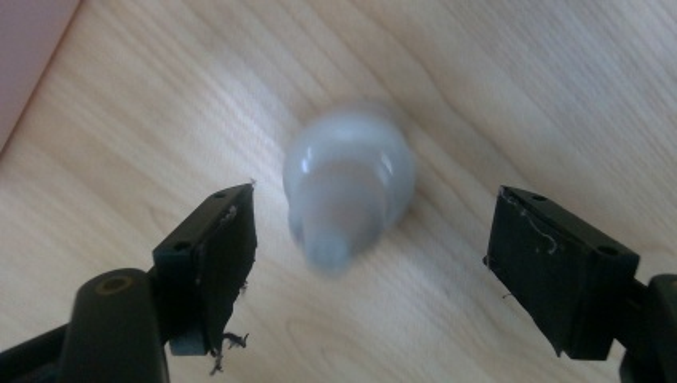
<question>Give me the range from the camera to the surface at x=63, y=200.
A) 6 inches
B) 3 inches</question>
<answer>A)</answer>
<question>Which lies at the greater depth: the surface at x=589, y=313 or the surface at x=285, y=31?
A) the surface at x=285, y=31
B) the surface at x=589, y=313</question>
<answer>A)</answer>
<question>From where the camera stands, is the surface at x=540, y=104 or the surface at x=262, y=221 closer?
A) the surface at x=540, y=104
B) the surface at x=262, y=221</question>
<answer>A)</answer>
